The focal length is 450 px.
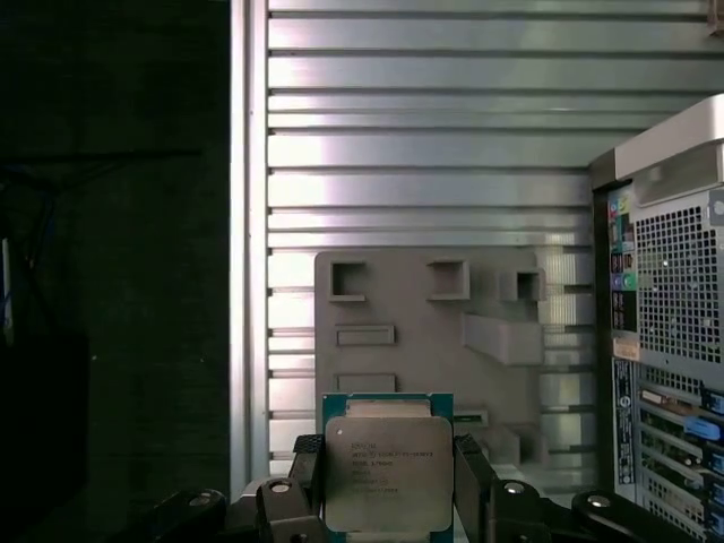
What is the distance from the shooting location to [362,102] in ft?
1.471

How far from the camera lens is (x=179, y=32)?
1.280 meters

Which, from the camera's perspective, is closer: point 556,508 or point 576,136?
point 556,508

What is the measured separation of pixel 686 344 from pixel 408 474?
299mm

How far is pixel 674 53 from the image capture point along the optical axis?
17.99 inches

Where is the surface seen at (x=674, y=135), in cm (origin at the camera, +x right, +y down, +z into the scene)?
(22.7, -10.2, 32.0)

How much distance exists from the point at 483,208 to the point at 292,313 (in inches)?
8.53

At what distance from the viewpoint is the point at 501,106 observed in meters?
0.451

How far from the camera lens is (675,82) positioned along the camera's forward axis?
1.494 ft

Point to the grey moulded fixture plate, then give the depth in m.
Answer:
(420, 329), 0.435 m

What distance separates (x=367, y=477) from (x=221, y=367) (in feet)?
3.890

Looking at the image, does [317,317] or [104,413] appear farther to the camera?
[104,413]

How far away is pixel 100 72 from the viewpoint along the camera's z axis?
127.0cm

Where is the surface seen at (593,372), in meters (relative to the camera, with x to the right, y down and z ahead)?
(0.232, 0.096, 0.444)

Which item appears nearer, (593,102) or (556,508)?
(556,508)

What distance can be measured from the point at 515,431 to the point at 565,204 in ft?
0.751

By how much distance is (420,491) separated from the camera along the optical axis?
14.8 centimetres

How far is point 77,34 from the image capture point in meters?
1.273
